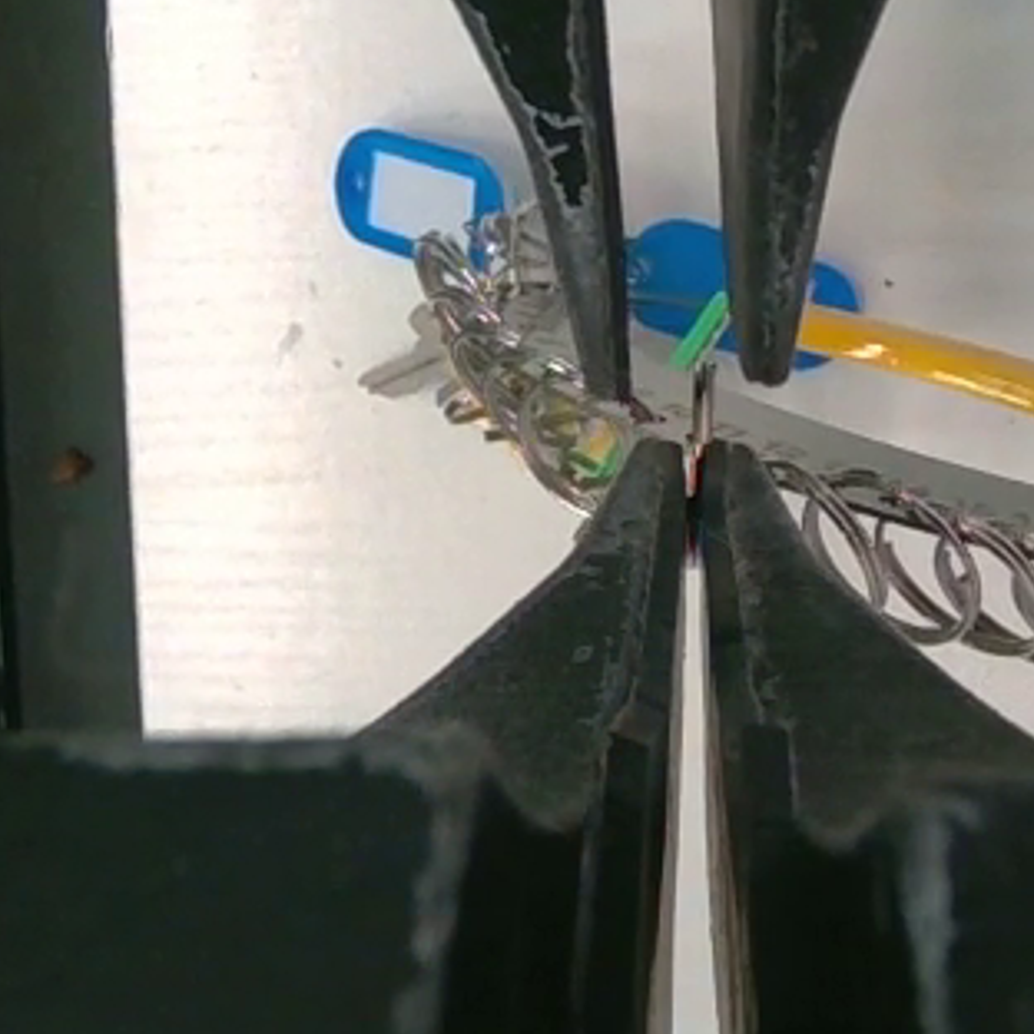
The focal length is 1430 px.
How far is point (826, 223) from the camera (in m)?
0.280
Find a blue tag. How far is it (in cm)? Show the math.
Position in the image: (419, 187)
Endpoints: (401, 253), (430, 144)
Apparent size = √((430 − 401)² + (253 − 144)²) = 113 px
True size ≈ 2.2 cm
Distance = focal length × true size ÷ apparent size = 1430 × 2.2 ÷ 113 = 27.8 cm
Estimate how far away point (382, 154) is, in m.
0.278
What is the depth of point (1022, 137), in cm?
27.7
